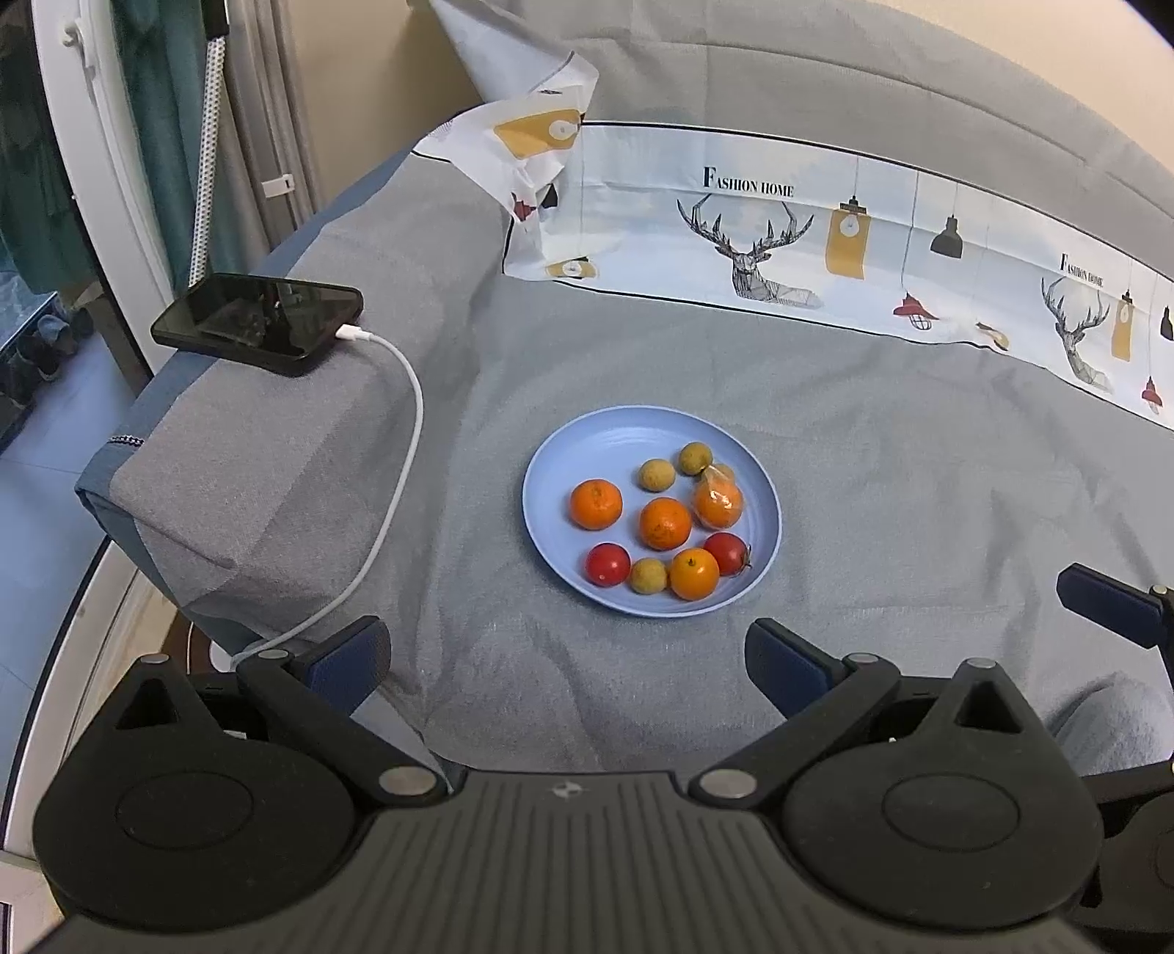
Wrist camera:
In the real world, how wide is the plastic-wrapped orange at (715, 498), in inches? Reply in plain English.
Width-wise, the plastic-wrapped orange at (715, 498) comes in at 1.6 in.

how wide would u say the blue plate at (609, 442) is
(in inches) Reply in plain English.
The estimated width of the blue plate at (609, 442) is 7.5 in.

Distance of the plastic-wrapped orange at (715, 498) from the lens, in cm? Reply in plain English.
Relative to the camera, the plastic-wrapped orange at (715, 498) sits at a depth of 38.3 cm.

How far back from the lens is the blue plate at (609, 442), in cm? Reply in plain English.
Looking through the camera, the blue plate at (609, 442) is about 44.3 cm away.

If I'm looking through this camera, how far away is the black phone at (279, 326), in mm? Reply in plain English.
Looking through the camera, the black phone at (279, 326) is about 285 mm away.

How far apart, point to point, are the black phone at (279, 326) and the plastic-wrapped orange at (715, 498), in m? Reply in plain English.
A straight line from the black phone at (279, 326) to the plastic-wrapped orange at (715, 498) would be 0.314 m long.

